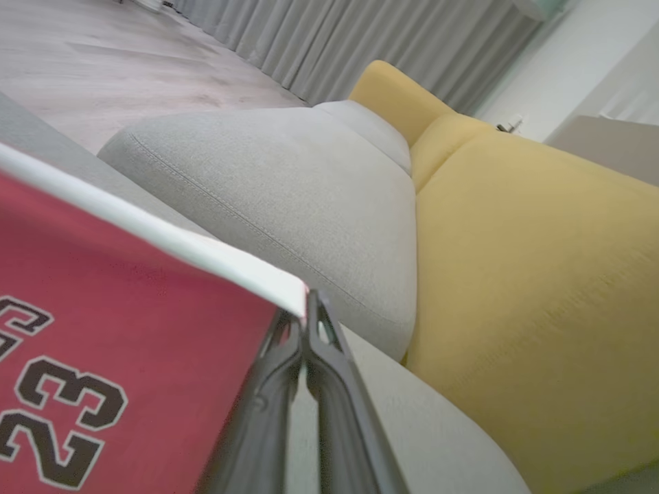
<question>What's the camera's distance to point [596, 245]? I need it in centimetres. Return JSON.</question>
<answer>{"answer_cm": 42.7}</answer>
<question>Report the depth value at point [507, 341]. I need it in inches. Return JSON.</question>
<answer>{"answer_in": 17.9}</answer>
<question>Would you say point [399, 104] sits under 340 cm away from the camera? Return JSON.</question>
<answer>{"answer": true}</answer>
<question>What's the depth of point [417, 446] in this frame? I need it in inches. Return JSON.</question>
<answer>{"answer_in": 10.8}</answer>
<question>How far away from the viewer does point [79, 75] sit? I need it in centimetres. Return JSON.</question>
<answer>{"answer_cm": 124.3}</answer>
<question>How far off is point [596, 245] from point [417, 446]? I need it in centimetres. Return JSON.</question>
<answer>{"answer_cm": 33.4}</answer>
